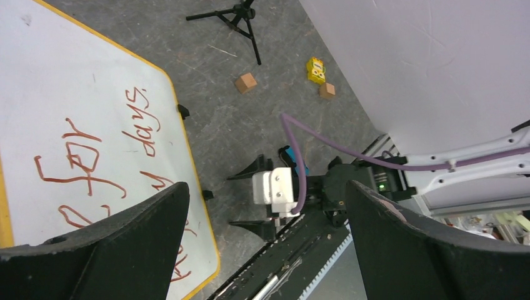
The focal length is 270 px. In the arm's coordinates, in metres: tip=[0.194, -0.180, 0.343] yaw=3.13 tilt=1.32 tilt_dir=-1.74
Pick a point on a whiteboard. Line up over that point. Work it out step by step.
Whiteboard: pixel (94, 148)
Where the gripper would land: (154, 234)
Offset right in the picture ≈ -0.095 m
Offset up in the picture ≈ 0.069 m
Picture right, in the arm's axes = (cos(yaw), sin(yaw)) = (cos(3.13), sin(3.13)) = (-1.000, 0.012)
Picture up, in the arm's axes = (-sin(yaw), cos(yaw)) = (-0.012, -1.000)
Move = offset right · picture right + offset up · picture up = -0.095 · (-1.000, 0.012) + 0.069 · (-0.012, -1.000) = (0.094, -0.070) m
Goal = tip + move = (0.194, -0.180) + (0.094, -0.070) = (0.288, -0.250) m
Distance to move = √(0.094² + (-0.070)²) = 0.117 m
Lined up before the move (within 0.02 m)? 0.117 ≥ 0.02, so no
